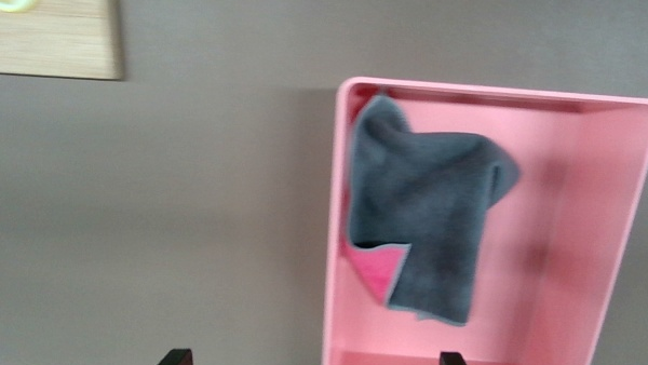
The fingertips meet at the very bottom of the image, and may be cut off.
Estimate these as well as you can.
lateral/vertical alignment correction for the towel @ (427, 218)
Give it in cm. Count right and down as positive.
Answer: 9.3, -2.0
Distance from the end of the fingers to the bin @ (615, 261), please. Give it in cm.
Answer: 29.9
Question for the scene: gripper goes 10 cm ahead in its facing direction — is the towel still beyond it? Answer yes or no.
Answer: yes
